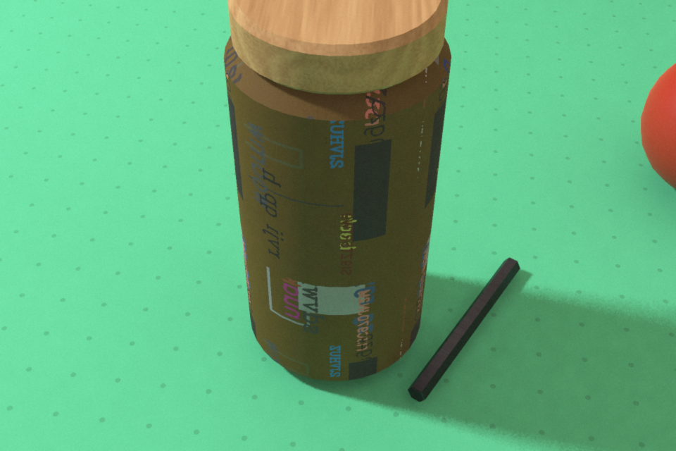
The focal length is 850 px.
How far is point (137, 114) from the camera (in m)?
0.421
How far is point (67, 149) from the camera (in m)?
0.401
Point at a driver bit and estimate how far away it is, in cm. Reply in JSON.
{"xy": [462, 330], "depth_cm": 31.7}
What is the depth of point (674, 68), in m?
0.361
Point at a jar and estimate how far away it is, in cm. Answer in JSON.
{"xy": [336, 173], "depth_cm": 23.3}
